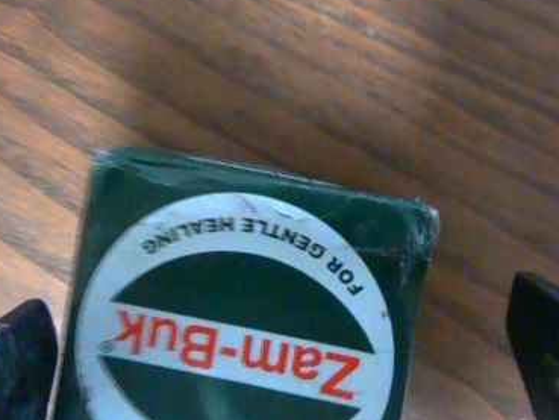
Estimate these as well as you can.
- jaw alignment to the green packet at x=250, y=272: 0.2 cm to the left / 1.6 cm up
